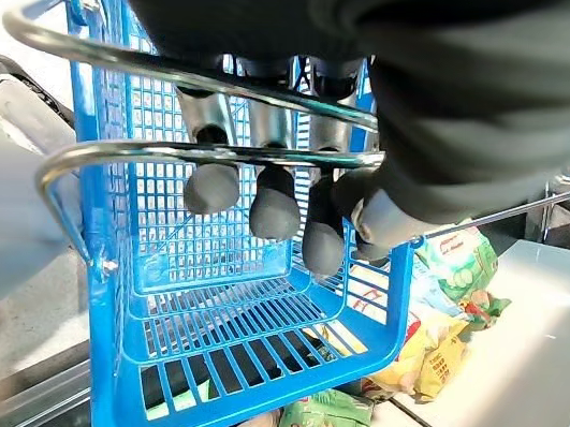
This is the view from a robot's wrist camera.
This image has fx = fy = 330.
Tell me the distance from the camera to the spot at 302,415. (in cm) Spell it out. Answer: Fifty-eight centimetres
How far from the camera would you say the spot at 86,138 is? (in cm) Spell it out. Answer: Fourteen centimetres
The spot at 62,50 is how far from the camera? (in cm) Spell it out. Answer: Eight centimetres
How distant is the spot at 62,50 from the spot at 302,415? (in cm) Spell it out. Answer: Sixty-four centimetres
Give me the depth of the spot at 300,417. (in cm) Spell it out. Answer: Fifty-eight centimetres
Give me the range from the camera to the spot at 399,296. (in cm) Spell it out. Answer: Thirty-three centimetres
